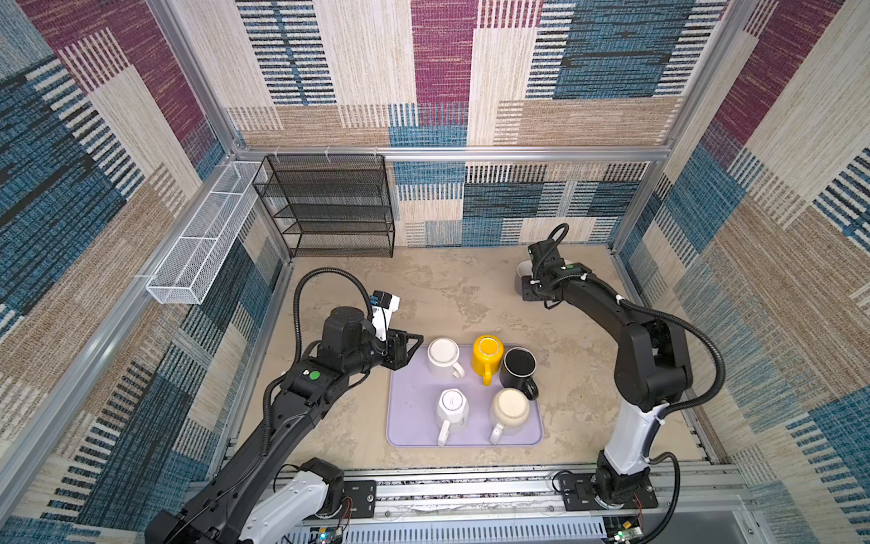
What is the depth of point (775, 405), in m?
0.686
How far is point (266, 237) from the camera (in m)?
1.146
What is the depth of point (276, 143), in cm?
95.0
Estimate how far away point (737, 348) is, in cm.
77.1
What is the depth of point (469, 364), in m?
0.946
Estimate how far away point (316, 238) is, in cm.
121.2
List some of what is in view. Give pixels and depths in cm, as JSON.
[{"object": "white upside-down mug", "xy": [442, 354], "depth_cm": 88.6}, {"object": "black ceramic mug", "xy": [519, 363], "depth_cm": 84.8}, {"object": "cream upside-down mug", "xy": [510, 406], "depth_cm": 78.8}, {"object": "black mesh wire shelf", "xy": [322, 205], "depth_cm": 112.6}]
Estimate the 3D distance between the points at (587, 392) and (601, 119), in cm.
72.5
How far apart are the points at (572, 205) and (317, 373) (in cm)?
97.0
